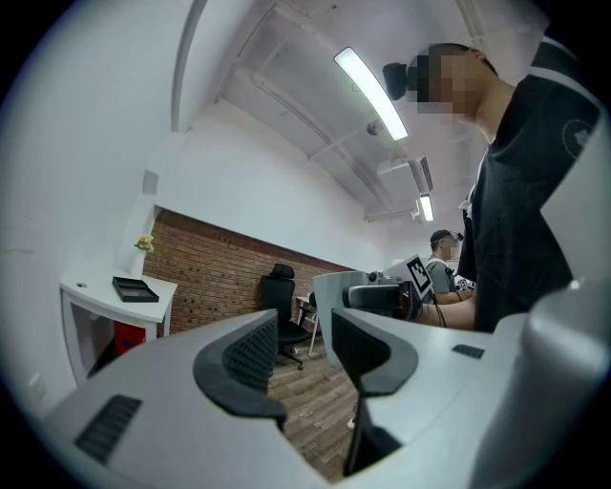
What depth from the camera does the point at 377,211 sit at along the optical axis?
3585 millimetres

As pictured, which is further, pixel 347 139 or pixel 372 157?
pixel 372 157

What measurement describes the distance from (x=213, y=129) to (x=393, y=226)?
5.198m

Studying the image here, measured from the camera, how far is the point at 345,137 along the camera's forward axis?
5.497ft

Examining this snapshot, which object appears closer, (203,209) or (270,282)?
(203,209)

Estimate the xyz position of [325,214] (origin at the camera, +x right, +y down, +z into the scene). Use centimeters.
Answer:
(34.4, -49.6, 244.3)

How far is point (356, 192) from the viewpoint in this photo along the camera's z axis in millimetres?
3018

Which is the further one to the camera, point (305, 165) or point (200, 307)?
point (305, 165)

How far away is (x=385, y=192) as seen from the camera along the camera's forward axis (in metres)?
2.999

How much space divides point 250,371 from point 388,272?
234 millimetres

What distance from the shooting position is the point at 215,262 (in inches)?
56.61

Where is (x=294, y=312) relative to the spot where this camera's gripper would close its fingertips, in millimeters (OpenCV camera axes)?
(-171, 1020, 1980)

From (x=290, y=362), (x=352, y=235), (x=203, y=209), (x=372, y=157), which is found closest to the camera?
(x=203, y=209)

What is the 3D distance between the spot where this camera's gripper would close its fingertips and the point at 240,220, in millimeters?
1609

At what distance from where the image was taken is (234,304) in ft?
5.034

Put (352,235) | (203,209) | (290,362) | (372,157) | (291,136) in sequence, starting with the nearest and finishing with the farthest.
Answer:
1. (203,209)
2. (290,362)
3. (291,136)
4. (372,157)
5. (352,235)

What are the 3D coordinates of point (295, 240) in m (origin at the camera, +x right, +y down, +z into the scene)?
(-0.135, -0.041, 2.007)

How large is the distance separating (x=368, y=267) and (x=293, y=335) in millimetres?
2712

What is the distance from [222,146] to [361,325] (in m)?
1.993

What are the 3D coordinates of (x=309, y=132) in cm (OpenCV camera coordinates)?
(6.9, -163.0, 181.3)

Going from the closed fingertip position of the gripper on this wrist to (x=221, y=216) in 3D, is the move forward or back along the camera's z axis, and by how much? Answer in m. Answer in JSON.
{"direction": "forward", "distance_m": 1.268}

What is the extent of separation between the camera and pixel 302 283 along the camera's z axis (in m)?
2.219

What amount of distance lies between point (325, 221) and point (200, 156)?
1976 millimetres

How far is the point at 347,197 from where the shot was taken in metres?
2.978

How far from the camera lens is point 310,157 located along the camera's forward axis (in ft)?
7.226

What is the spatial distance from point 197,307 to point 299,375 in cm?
131.6

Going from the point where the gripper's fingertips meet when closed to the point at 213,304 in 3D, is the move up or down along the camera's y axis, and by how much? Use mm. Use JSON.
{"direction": "down", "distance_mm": 629}
